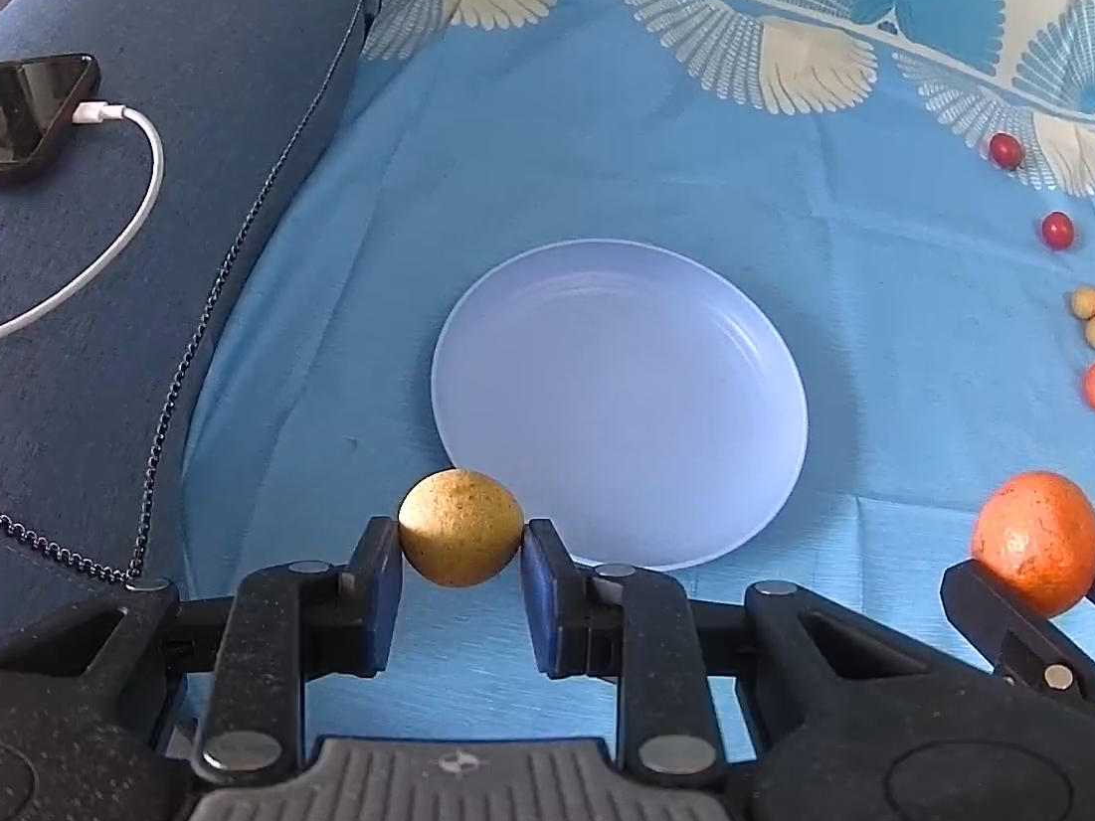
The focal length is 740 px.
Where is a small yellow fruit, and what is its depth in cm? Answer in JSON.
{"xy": [460, 525], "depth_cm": 13.1}
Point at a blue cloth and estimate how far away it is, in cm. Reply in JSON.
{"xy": [896, 260], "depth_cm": 46.1}
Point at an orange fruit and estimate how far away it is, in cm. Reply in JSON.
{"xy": [1034, 534], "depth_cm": 13.5}
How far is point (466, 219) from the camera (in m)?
0.466
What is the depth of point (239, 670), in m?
0.074
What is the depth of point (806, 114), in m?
0.537
